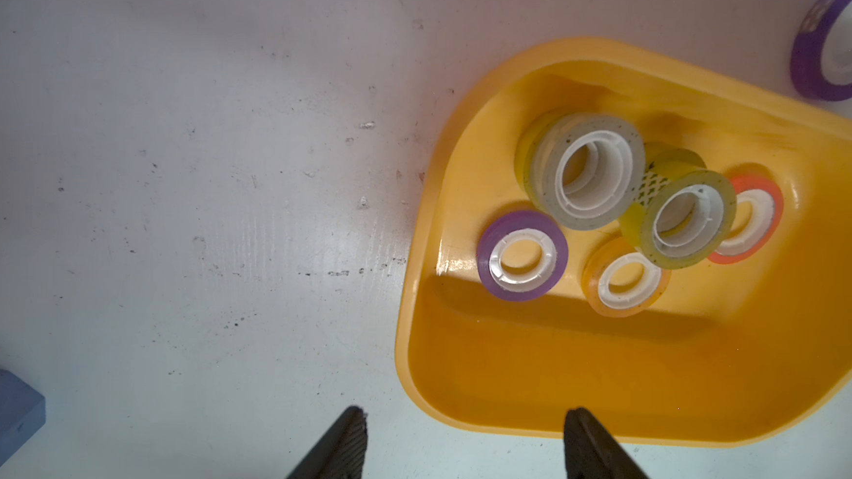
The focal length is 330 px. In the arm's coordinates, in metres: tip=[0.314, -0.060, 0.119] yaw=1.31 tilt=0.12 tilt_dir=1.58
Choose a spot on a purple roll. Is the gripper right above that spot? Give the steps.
Purple roll: at (525, 225)
Where the gripper would land: (440, 253)
Gap right in the image ≈ 0.047 m
Gap up in the image ≈ 0.018 m
Image right, in the arm's axes = (cos(yaw), sin(yaw)) = (cos(1.31), sin(1.31)) = (0.258, 0.966)
Image up, in the arm's axes = (-sin(yaw), cos(yaw)) = (-0.966, 0.258)
Move = gap right * image right + gap up * image up = 0.047 * (0.258, 0.966) + 0.018 * (-0.966, 0.258) = (-0.005, 0.050) m
Target = tip + move = (0.314, -0.060) + (-0.005, 0.050) = (0.309, -0.010) m
Length of the move = sqrt((-0.005)^2 + 0.050^2) = 0.050 m
Lined up (within 0.02 m)? 0.050 >= 0.02, so no
